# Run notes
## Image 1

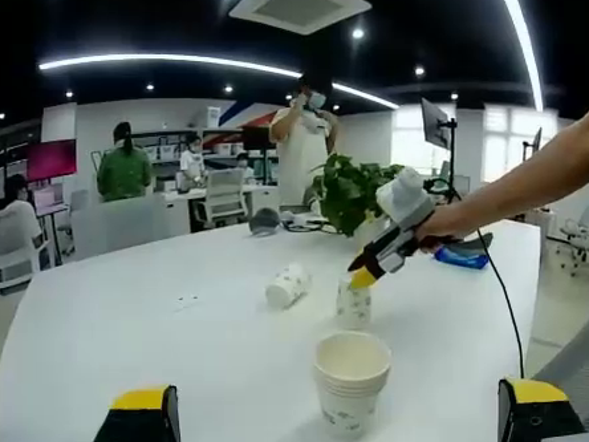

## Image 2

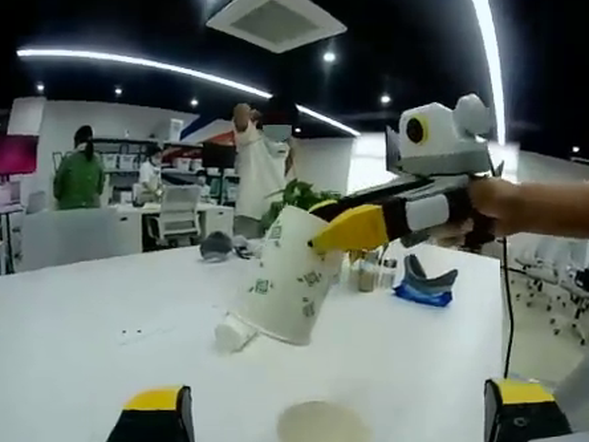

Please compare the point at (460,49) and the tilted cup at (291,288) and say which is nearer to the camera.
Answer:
tilted cup at (291,288)
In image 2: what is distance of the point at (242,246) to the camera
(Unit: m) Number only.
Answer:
1.21
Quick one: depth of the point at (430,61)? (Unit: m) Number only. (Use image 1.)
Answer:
3.63
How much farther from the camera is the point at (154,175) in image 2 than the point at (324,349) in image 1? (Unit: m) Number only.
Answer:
3.48
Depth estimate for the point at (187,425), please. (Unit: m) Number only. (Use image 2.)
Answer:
0.08
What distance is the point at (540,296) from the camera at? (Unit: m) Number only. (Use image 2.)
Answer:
2.89
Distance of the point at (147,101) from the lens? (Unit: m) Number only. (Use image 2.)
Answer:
4.69
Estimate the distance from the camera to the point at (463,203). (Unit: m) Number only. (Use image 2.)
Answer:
0.19
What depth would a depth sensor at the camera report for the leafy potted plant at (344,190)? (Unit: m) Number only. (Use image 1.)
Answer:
0.81
